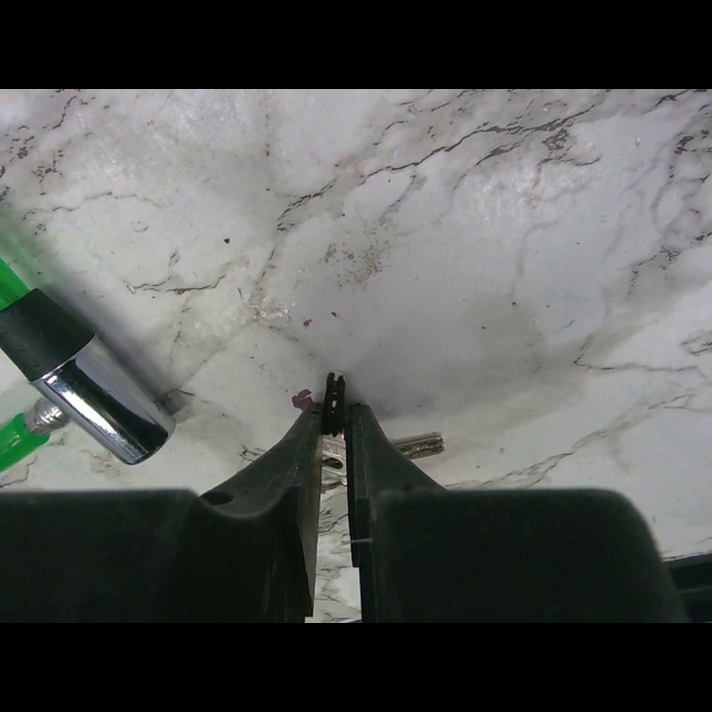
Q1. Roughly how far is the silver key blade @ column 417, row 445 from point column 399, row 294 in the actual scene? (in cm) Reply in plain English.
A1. roughly 5.9 cm

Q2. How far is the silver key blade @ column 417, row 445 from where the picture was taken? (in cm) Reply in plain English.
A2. The camera is 15.7 cm from the silver key blade @ column 417, row 445.

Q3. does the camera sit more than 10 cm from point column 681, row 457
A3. Yep

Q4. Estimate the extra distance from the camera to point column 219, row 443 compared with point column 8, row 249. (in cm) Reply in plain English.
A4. Roughly 3.8 cm farther from the camera.

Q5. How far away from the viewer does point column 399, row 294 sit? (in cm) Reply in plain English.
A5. Around 12.7 cm.

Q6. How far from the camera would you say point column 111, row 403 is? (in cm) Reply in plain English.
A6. Looks like 13.1 cm.

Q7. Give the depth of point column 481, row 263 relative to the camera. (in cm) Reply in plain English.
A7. Its depth is about 12.1 cm.

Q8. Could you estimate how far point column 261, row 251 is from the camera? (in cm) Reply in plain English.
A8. 12.2 cm, roughly.

